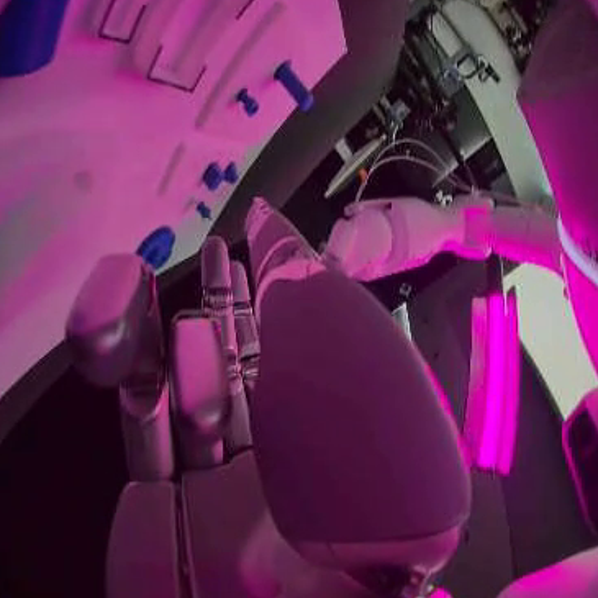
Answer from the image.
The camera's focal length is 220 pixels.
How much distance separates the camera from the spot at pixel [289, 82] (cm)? 17.4 centimeters
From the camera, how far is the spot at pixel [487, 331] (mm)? 434 millimeters
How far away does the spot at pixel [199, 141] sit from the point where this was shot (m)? 0.181 meters
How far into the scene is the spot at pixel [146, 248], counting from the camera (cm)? 22.4 centimeters
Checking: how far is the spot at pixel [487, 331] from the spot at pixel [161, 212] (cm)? 68.2 centimeters
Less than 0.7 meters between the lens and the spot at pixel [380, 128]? no
